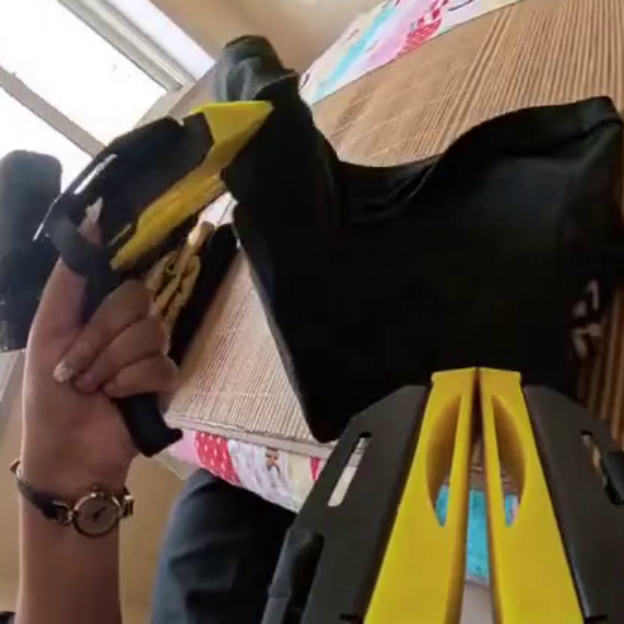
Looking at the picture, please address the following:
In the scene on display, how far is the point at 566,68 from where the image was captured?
463mm

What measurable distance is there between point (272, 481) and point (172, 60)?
7.298ft

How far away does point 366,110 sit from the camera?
86.8 centimetres

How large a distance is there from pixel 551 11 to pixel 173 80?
1.921 metres

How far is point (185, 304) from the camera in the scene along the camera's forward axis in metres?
0.877

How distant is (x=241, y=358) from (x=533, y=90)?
554 millimetres

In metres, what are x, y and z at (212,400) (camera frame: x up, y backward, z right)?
(-0.129, -0.653, -0.156)

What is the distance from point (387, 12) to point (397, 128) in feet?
3.881

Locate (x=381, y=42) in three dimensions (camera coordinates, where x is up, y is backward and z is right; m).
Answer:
(0.833, -1.191, 0.147)

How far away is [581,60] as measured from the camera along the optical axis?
0.452m

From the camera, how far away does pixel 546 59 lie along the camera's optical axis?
0.507 meters

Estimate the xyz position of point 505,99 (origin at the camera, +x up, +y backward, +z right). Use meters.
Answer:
(0.305, -0.513, 0.241)

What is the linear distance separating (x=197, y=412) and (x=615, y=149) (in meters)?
0.661

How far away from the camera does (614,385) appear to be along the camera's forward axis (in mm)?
220

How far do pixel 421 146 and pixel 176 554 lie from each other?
66.6 cm

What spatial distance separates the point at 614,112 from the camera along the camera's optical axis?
1.097 ft

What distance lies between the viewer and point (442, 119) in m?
0.600

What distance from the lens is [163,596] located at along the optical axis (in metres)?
0.487
